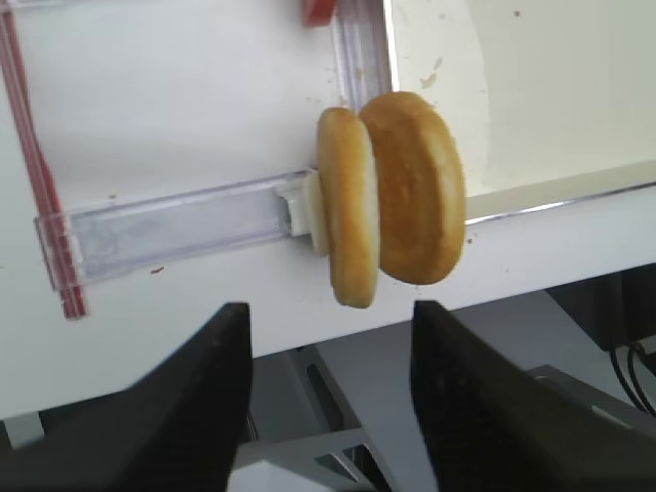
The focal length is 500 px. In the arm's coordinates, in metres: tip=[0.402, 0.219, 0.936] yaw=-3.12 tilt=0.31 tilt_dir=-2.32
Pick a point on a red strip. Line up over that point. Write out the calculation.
Red strip: pixel (44, 190)
Where the gripper would land: (263, 227)
Error right in the image ≈ -0.109 m
Error up in the image ≈ 0.024 m
Image right, in the arm's axes = (cos(yaw), sin(yaw)) = (cos(-3.12), sin(-3.12)) = (-1.000, -0.022)
Image up, in the arm's axes = (-sin(yaw), cos(yaw)) = (0.022, -1.000)
Move = error right × image right + error up × image up = -0.109 × (-1.000, -0.022) + 0.024 × (0.022, -1.000) = (0.110, -0.022) m
Goal = tip + move = (0.402, 0.219) + (0.110, -0.022) = (0.512, 0.197) m
Length of the move = √(0.110² + (-0.022)²) = 0.112 m
Lined up to begin with (within 0.02 m)? 0.112 ≥ 0.02, so no
